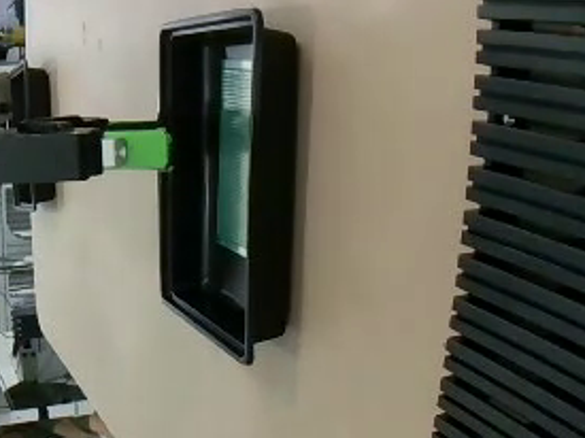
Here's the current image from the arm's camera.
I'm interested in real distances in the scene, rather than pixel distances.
The vector from point (81, 62) to point (52, 281) has a length of 32.9cm.
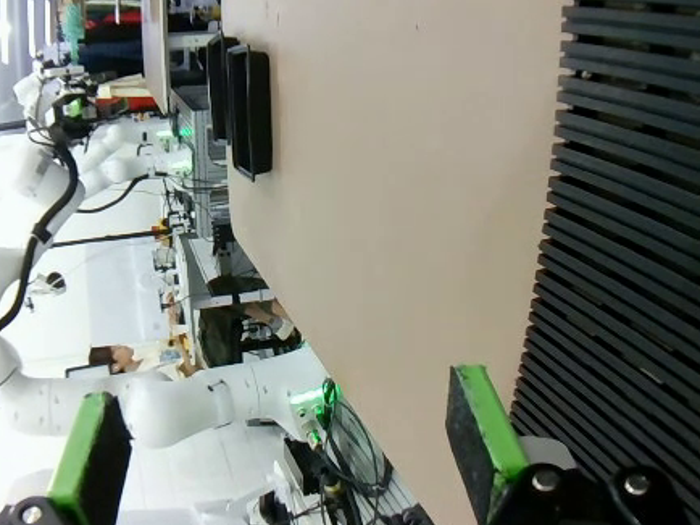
The vector from point (279, 92) to the trays at (249, 105) has a length of 5.8cm.
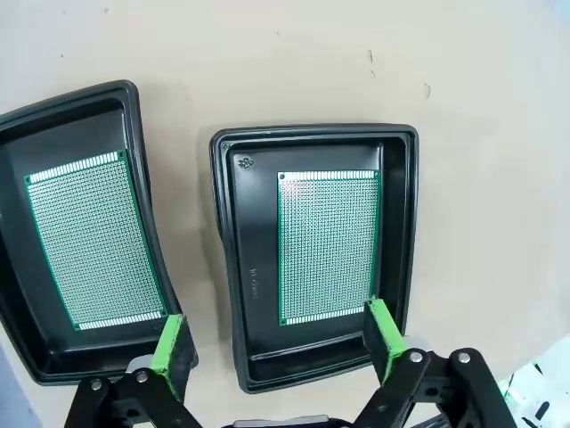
The vector from the green BCB at (329, 247) to point (185, 226) has a length of 10.6cm.
